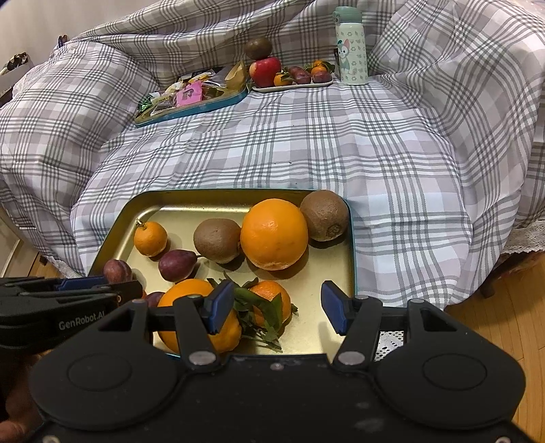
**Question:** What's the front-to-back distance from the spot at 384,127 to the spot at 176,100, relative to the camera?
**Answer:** about 6.5 inches

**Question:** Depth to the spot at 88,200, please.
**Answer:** about 15.5 inches

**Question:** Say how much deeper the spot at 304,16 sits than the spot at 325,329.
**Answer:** about 9.1 inches

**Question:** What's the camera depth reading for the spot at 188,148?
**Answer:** about 16.6 inches

